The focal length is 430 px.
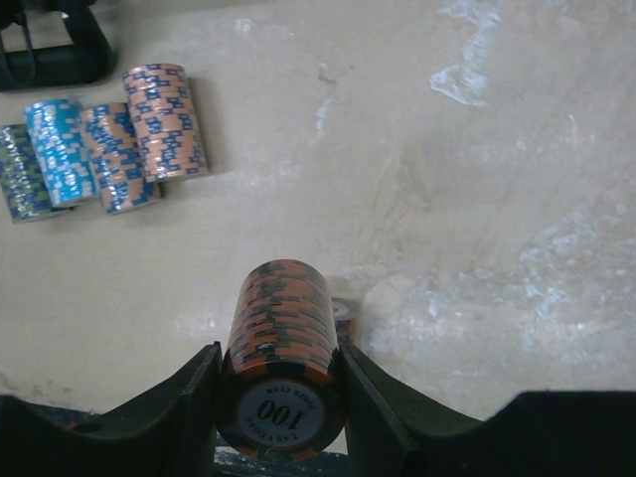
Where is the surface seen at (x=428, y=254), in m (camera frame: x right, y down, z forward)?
(0.068, 0.010, 0.270)

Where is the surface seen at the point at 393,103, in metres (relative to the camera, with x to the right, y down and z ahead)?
(0.044, -0.080, 0.260)

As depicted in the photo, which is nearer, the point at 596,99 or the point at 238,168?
the point at 596,99

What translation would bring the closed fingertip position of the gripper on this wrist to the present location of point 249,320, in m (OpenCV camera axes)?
(-0.010, -0.010, -0.001)

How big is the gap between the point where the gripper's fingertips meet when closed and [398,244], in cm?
14.7

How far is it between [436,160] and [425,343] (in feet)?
0.38

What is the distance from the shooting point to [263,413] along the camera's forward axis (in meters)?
0.12

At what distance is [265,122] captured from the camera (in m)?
0.28

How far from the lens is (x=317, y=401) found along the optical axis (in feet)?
0.40

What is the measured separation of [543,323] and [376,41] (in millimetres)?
193

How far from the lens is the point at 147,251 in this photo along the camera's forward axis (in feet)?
1.04

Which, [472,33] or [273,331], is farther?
[472,33]

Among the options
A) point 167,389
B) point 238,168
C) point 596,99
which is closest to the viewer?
point 167,389

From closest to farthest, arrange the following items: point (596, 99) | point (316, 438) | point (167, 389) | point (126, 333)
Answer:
point (167, 389) → point (316, 438) → point (596, 99) → point (126, 333)

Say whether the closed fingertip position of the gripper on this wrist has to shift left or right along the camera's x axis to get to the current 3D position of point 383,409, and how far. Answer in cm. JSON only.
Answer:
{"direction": "right", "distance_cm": 2.5}

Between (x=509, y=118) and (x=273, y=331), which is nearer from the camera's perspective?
(x=273, y=331)

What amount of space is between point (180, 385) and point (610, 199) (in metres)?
0.25

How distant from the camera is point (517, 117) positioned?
0.810ft

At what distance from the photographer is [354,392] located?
0.342 ft

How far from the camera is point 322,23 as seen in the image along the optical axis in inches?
10.30

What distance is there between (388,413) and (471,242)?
203 millimetres

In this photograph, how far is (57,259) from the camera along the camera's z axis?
0.34 metres

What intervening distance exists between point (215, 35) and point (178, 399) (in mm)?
257

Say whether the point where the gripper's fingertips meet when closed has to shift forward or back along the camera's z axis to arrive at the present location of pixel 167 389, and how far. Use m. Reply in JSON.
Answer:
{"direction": "back", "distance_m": 0.052}

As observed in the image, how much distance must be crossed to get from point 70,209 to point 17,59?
0.11 meters

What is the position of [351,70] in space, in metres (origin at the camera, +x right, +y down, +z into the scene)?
(0.020, -0.101, 0.262)

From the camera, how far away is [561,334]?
0.26m
